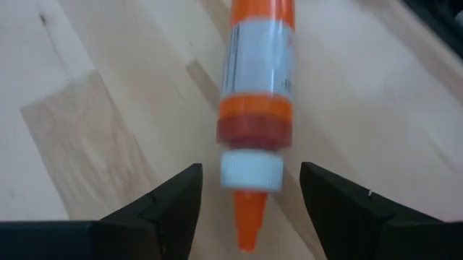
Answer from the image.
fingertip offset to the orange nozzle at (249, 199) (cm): left 0.3, down 0.2 and back 1.7
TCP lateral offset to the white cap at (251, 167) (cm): left 0.3
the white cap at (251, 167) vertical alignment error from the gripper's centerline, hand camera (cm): up 1.0
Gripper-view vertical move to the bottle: up
